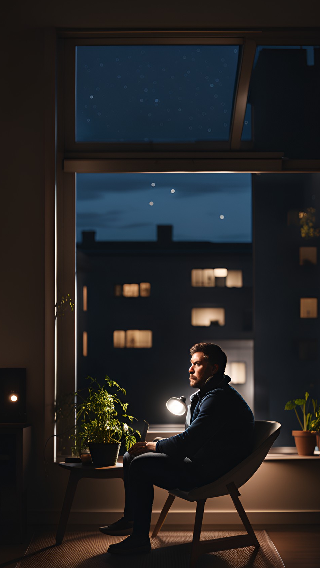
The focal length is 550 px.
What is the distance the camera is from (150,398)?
4350 mm

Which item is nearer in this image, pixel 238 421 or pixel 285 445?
pixel 238 421

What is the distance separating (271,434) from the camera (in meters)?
3.40

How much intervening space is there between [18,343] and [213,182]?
1.98 meters

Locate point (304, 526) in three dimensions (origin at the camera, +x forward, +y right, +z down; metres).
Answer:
(4.00, 1.06, 1.78)

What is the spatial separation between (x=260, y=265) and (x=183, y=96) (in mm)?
1492

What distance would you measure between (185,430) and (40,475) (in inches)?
49.0

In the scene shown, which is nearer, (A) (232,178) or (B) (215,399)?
(B) (215,399)

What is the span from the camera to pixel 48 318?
164 inches

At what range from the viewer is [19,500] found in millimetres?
3684

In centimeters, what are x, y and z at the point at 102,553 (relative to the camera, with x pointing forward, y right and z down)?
(340, -35, 168)

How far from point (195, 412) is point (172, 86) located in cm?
255

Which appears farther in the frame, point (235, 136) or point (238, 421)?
point (235, 136)

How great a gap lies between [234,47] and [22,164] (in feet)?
6.30

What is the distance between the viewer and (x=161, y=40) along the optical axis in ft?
14.4

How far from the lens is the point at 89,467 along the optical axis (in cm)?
357

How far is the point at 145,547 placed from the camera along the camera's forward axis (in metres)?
3.34

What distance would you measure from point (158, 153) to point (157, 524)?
2.76 m

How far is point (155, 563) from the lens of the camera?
322 centimetres

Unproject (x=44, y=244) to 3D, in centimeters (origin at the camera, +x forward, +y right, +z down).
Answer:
(423, -88, -30)

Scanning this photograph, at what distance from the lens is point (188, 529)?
3937 mm
